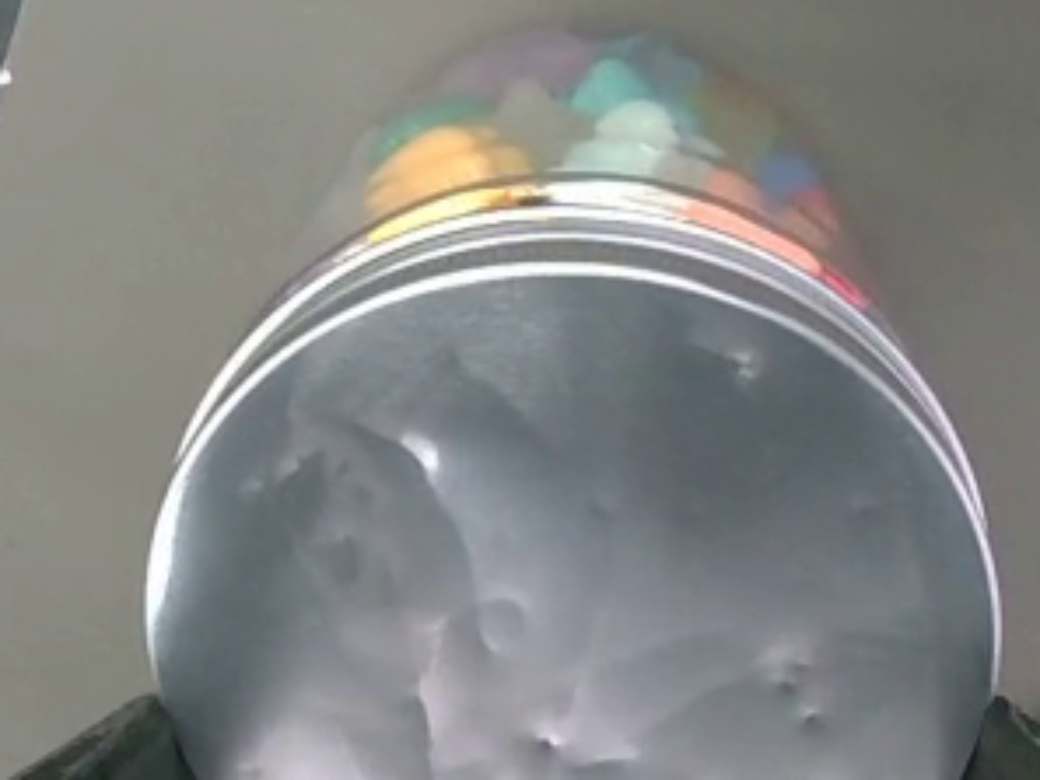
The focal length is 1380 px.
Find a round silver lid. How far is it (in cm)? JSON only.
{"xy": [572, 606], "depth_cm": 12.7}
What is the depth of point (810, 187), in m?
0.208
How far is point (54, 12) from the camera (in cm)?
20.5
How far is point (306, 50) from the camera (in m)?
0.208
